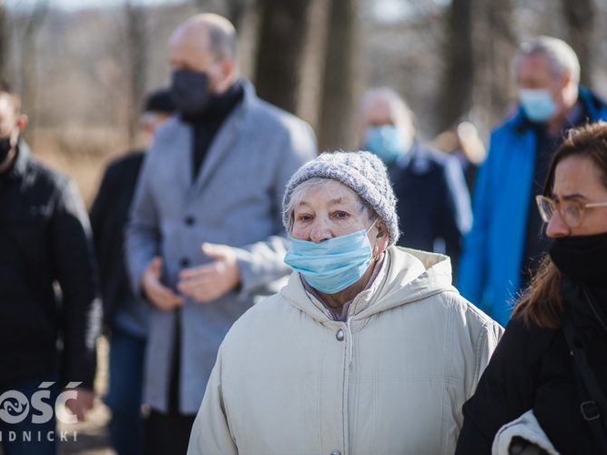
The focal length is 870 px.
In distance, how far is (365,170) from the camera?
324 cm

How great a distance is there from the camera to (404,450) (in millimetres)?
2932

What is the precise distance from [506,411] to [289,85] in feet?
25.5

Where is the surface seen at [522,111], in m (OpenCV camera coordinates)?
(1.35, -0.72, 5.37)

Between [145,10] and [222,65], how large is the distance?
2444cm

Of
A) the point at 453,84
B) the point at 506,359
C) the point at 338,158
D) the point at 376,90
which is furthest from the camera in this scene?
the point at 453,84

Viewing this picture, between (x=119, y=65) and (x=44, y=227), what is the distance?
26.4m

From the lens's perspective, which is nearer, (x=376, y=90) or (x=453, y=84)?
(x=376, y=90)

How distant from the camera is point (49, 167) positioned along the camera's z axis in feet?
15.2

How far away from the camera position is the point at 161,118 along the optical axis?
6426 mm

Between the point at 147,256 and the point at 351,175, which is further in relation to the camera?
the point at 147,256

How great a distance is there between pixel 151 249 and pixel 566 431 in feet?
9.88

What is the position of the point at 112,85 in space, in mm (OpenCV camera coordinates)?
(-7453, -5519, 33817)

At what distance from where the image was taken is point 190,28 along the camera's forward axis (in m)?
4.98

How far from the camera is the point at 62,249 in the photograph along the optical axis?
4518 millimetres

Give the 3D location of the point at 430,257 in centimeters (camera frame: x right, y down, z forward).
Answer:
(49, 12, 334)

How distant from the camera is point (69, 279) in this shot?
4541 mm

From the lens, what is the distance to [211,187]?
4.81m

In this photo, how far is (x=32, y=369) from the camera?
14.4ft

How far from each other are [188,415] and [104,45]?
3912 cm

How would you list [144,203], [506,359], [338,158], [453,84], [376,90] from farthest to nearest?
[453,84]
[376,90]
[144,203]
[338,158]
[506,359]

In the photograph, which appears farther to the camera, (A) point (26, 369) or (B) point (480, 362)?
(A) point (26, 369)

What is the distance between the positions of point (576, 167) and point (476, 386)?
82 centimetres
